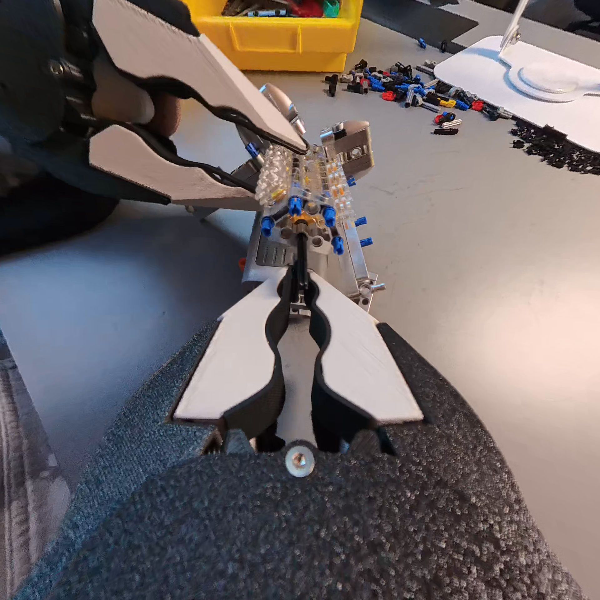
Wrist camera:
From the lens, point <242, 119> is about 128 mm away.
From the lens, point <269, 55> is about 306 mm away.
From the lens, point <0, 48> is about 105 mm away.
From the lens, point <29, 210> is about 200 mm away.
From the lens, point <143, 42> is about 109 mm away.
